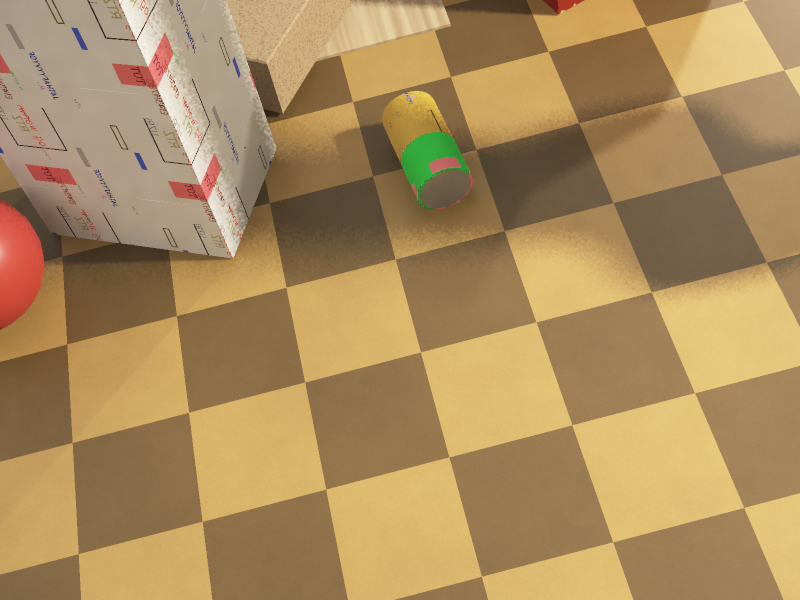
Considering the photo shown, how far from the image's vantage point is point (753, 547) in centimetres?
39.4

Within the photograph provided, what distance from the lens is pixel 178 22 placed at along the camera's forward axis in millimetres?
415

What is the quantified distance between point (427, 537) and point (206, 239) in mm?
166

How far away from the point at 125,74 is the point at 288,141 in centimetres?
13.5

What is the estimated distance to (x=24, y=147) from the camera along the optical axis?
46.1cm

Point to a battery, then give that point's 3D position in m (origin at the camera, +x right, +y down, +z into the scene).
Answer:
(427,150), at (0.012, -0.065, 0.481)

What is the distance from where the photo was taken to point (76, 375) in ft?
1.550

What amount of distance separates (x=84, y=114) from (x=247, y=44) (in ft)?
0.365

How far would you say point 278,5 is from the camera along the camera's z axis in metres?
0.530

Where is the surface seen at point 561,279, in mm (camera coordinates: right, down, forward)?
(68, -9, 466)

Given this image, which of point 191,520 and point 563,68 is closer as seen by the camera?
point 191,520

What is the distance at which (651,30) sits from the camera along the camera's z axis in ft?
1.766

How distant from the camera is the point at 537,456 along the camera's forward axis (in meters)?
0.424

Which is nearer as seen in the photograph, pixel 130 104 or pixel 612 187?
pixel 130 104

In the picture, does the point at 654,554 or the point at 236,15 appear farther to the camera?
the point at 236,15

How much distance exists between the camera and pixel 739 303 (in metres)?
0.449

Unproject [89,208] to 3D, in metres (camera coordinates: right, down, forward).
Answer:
(-0.136, -0.040, 0.489)

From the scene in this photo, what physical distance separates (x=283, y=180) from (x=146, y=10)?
13.9 cm
